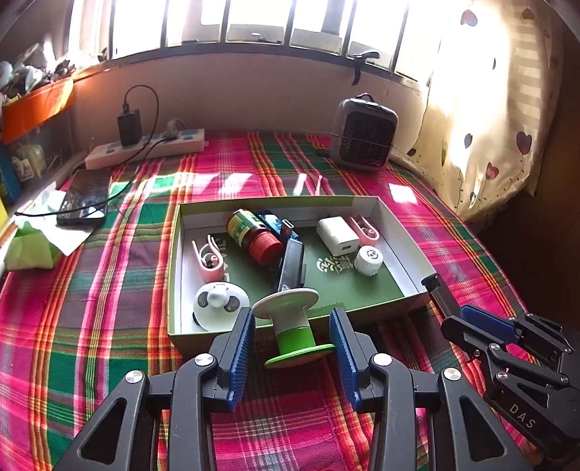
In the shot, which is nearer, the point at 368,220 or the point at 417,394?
the point at 417,394

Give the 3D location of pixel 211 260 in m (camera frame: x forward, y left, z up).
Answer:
(0.203, 0.069, -0.022)

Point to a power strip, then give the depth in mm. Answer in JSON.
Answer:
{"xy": [147, 148], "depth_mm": 366}

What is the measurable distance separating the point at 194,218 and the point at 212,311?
118 mm

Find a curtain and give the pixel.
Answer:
(497, 105)

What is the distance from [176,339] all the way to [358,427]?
0.466 feet

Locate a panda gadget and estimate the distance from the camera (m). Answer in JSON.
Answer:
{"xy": [219, 305], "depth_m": 0.164}

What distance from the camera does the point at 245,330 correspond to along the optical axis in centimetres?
9.5

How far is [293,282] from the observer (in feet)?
0.60

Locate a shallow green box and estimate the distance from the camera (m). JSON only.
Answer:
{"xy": [415, 256], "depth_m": 0.233}

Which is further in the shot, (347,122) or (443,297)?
(347,122)

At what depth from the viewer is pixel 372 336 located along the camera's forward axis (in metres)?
0.18

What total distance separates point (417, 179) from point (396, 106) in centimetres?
22.7

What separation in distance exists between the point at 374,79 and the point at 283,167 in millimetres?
366

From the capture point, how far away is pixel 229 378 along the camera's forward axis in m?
0.07

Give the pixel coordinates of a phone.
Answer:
[85,196]

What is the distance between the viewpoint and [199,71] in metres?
0.41

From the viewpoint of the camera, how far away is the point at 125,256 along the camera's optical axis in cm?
20.8

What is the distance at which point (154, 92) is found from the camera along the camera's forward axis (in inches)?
15.83

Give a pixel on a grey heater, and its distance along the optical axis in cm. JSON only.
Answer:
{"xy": [363, 134], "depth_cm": 38.4}

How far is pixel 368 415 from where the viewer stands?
0.13 metres

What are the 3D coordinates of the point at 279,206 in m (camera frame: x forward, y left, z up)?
(0.263, 0.012, 0.032)

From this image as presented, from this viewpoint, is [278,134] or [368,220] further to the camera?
[278,134]
